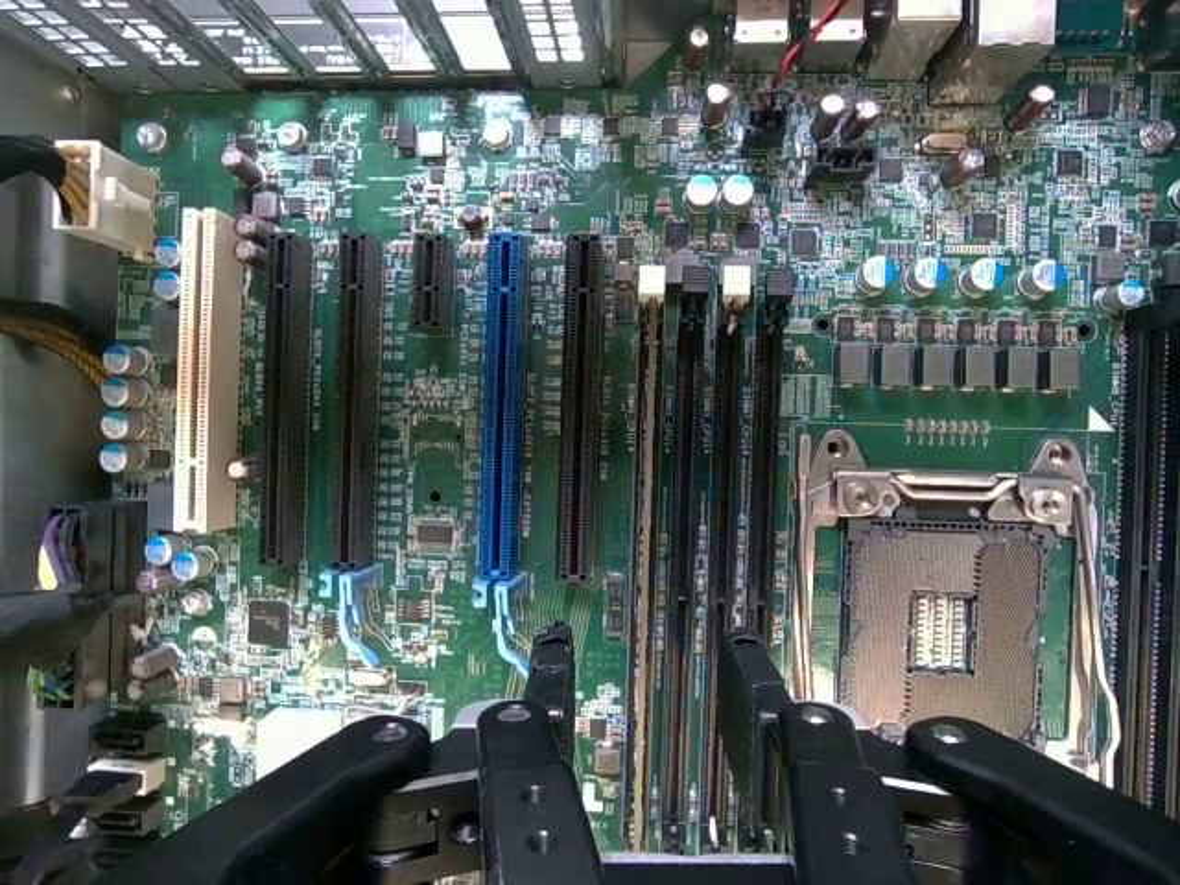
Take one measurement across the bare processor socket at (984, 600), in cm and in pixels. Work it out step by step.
Real size ≈ 7.7 cm
Endpoints: (793, 595), (1099, 603)
Size in pixels = sqrt((1099 - 793)^2 + (603 - 595)^2) = 306 px
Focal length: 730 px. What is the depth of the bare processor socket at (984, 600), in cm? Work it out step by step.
Distance from the camera = focal length * real size / size in pixels = 730 * 7.7 / 306 = 18.4 cm
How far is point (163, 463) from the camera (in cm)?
20.5
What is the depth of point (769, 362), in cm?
18.9
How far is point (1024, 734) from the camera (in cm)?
18.4
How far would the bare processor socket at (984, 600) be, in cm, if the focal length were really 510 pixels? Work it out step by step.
Distance from the camera = focal length * real size / size in pixels = 510 * 7.7 / 306 = 12.8 cm
